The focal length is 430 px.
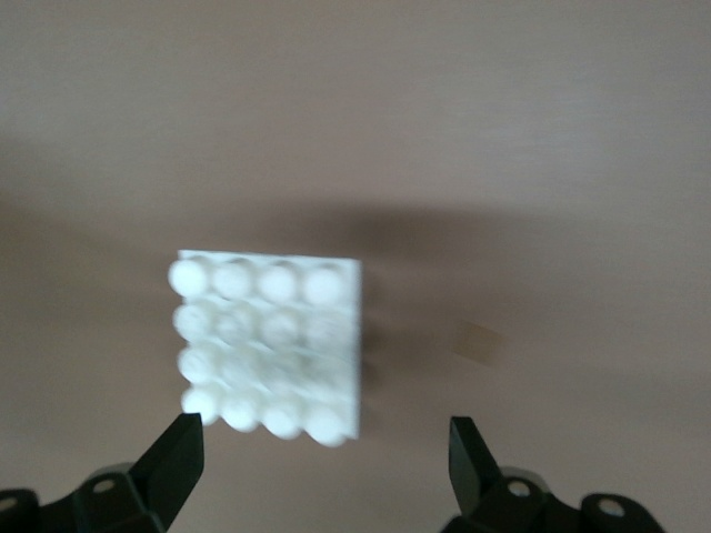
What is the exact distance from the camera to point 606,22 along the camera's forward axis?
0.713ft

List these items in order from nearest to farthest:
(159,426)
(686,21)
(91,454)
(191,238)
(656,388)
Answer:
(686,21) → (656,388) → (191,238) → (159,426) → (91,454)

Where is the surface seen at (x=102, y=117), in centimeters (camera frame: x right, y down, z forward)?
(-17.9, -10.6, 29.7)

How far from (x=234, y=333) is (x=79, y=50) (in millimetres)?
221

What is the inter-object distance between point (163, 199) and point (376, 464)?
241 millimetres

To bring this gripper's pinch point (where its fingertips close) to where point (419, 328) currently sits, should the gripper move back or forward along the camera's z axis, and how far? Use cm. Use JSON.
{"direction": "forward", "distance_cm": 11.2}

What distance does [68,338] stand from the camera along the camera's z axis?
13.84 inches

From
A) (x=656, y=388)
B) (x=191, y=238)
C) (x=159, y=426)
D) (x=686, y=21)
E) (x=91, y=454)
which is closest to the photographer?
(x=686, y=21)

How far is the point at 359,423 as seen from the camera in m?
0.30

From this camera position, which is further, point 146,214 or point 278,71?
point 146,214

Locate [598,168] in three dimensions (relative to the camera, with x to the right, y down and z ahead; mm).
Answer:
(131, -55, 232)

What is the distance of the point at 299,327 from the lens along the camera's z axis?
281 millimetres

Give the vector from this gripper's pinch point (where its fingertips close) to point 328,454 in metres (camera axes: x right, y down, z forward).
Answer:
(-0.011, 0.077, 0.149)

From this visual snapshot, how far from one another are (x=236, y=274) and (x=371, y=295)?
89 millimetres

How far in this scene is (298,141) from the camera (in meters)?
0.27

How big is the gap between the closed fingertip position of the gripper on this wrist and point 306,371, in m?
0.13

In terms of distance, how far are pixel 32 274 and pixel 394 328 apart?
29.7 centimetres

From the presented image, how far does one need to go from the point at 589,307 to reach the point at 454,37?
6.74 inches

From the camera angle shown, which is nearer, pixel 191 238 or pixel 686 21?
pixel 686 21

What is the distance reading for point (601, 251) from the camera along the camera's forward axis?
24.1 cm

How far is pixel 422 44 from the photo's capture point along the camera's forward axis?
239 millimetres

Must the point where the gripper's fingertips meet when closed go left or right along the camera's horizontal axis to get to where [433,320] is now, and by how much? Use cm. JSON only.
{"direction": "right", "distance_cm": 5.8}

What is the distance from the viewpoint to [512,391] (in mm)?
271

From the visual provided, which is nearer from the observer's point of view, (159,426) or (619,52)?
(619,52)

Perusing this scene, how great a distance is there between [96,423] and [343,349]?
245 millimetres

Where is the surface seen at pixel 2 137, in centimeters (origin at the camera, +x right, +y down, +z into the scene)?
(-26.8, -9.9, 32.2)

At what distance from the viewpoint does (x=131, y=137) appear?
0.969 ft
